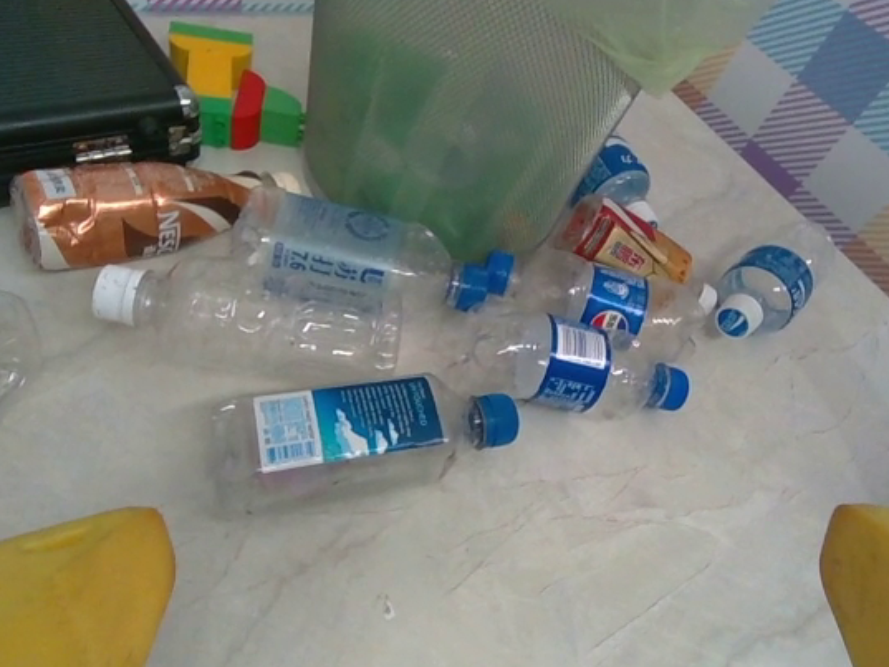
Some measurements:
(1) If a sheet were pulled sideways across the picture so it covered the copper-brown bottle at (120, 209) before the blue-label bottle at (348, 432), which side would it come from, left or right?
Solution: Left
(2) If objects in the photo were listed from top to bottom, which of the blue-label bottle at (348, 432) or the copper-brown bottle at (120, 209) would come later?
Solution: The blue-label bottle
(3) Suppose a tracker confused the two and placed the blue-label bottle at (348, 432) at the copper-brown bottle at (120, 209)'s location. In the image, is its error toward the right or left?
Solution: Left
